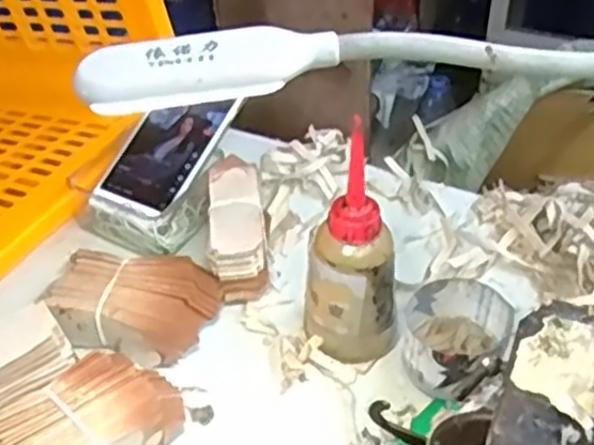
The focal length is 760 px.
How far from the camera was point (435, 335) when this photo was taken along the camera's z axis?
0.539 metres

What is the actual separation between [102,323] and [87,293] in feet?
0.088

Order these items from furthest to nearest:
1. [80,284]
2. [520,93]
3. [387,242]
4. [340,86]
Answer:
[340,86] → [520,93] → [80,284] → [387,242]

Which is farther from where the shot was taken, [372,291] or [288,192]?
[288,192]

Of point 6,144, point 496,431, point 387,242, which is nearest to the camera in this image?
point 496,431

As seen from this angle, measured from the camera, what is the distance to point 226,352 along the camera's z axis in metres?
0.552

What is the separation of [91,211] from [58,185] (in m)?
0.043

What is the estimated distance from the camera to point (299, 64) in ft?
0.805

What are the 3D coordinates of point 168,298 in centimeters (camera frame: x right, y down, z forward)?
(-9.1, 5.4, 53.6)

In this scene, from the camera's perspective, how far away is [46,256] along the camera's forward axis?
635mm

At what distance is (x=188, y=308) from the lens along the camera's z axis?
1.770 ft

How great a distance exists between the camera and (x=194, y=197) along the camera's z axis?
62.8cm

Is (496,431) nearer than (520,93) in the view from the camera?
Yes

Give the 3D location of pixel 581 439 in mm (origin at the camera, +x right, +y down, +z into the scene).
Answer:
(124, 94, 331)

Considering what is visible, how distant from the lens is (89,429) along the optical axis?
0.457 m

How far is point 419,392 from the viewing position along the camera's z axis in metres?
0.508

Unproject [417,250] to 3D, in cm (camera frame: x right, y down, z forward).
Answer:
(9.9, 2.3, 62.4)

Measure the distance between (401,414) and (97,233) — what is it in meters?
0.294

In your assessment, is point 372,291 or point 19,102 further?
point 19,102

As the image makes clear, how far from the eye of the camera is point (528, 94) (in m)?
0.972

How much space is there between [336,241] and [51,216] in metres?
0.272

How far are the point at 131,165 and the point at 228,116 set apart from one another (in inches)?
3.61

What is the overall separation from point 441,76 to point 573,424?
1.542 metres
